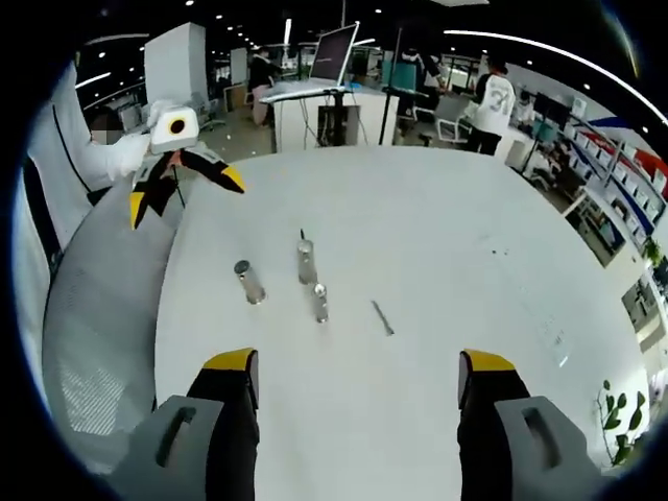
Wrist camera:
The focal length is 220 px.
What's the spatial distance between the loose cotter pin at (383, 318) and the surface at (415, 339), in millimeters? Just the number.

49

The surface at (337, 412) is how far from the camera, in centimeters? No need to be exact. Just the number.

19

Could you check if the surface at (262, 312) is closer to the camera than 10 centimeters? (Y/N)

N

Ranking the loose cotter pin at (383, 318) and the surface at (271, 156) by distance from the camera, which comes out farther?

surface at (271, 156)

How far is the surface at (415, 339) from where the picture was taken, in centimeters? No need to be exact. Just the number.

25

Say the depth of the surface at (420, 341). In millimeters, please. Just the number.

247

